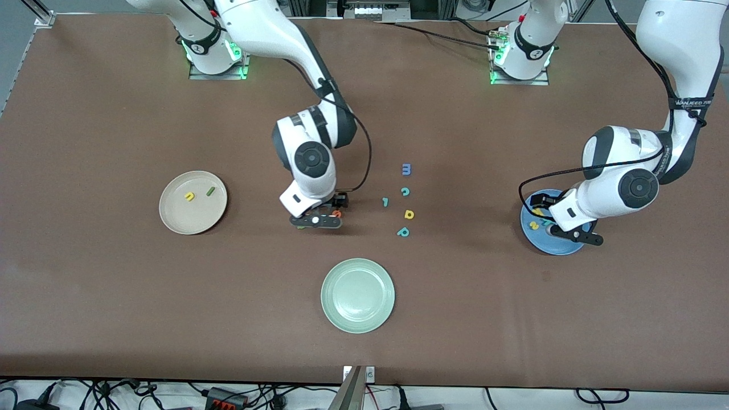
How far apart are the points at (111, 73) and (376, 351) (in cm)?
125.7
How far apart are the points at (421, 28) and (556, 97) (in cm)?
51.9
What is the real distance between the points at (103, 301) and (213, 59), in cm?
80.2
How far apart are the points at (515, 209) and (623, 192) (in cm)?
45.8
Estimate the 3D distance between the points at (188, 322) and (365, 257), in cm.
51.4
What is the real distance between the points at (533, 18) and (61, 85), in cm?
152.3
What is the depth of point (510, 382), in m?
0.956
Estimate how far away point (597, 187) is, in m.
0.715
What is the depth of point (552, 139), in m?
1.187
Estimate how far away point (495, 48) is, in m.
1.280
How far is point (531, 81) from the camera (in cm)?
126.1
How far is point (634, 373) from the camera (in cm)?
96.9
